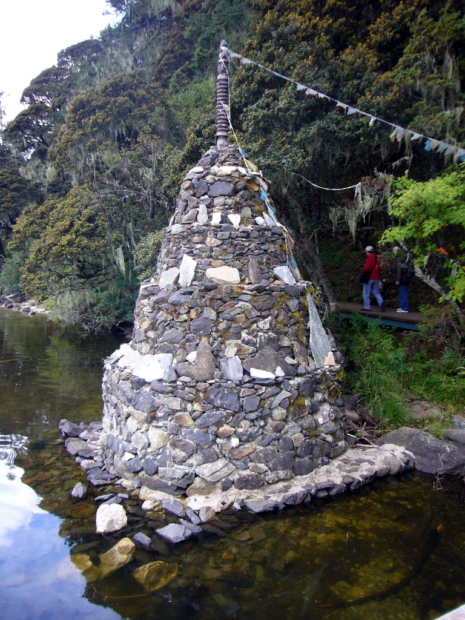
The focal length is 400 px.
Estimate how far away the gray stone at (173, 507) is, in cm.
431.6
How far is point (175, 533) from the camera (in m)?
3.94
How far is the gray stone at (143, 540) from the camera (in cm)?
386.9
